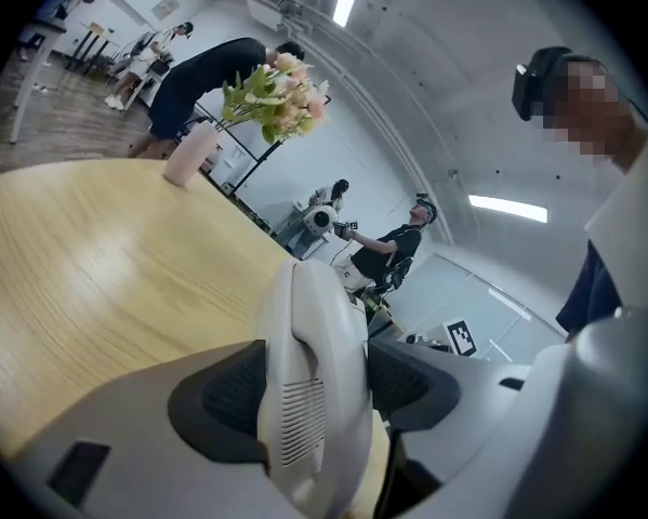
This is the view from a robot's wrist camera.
(1) Say the depth of the spot at <381, 209>. (Unit: m)
Solution: ~3.28 m
(2) Depth comparison between the spot at <454, 175> and the spot at <278, 127>: which is farther?
Solution: the spot at <454, 175>
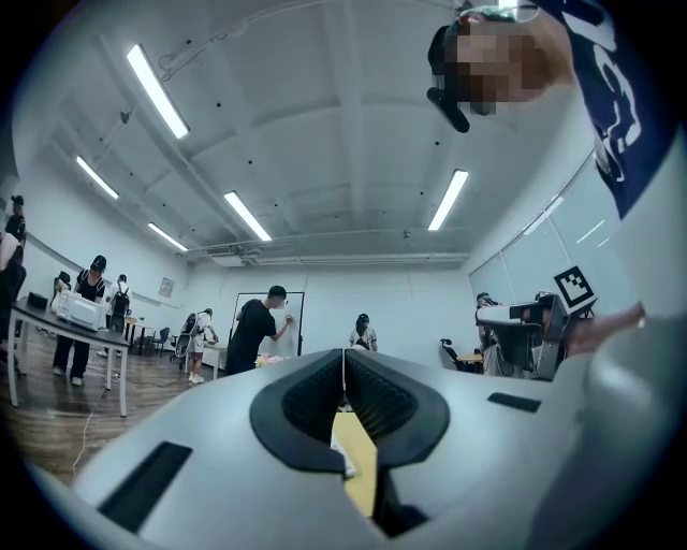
(3) Say the depth of the whiteboard @ <288, 336>. (Unit: m)
Solution: ~1.99 m
(4) Depth comparison between the spot at <340, 221> and the spot at <473, 157>: which is farther?
Solution: the spot at <340, 221>
